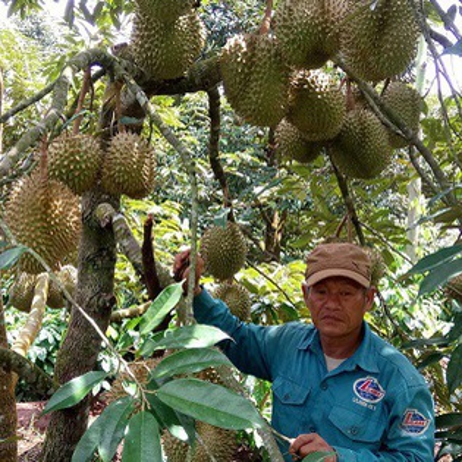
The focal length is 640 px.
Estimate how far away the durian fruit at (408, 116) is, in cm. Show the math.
Opposite edges: (394, 81), (407, 145)
Actual size: about 18.2 cm
Size in the image = sqrt((407 - 394)^2 + (145 - 81)^2) = 65 px
Distance from the camera = focal length * actual size / size in the image = 640 * 18.2 / 65 = 179.2 cm
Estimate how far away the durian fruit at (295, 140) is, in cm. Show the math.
Opposite edges: (274, 130), (316, 158)
Actual size: about 13.9 cm
Size in the image = sqrt((316 - 274)^2 + (158 - 130)^2) = 50 px
Distance from the camera = focal length * actual size / size in the image = 640 * 13.9 / 50 = 177.9 cm
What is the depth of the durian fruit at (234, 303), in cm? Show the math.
Opposite edges: (215, 287), (250, 318)
Actual size: about 13.4 cm
Size in the image = sqrt((250 - 215)^2 + (318 - 287)^2) = 47 px
Distance from the camera = focal length * actual size / size in the image = 640 * 13.4 / 47 = 182.5 cm
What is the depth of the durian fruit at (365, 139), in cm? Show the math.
Opposite edges: (361, 107), (361, 179)
Actual size: about 18.5 cm
Size in the image = 179 - 107 = 72 px
Distance from the camera = focal length * actual size / size in the image = 640 * 18.5 / 72 = 164.4 cm
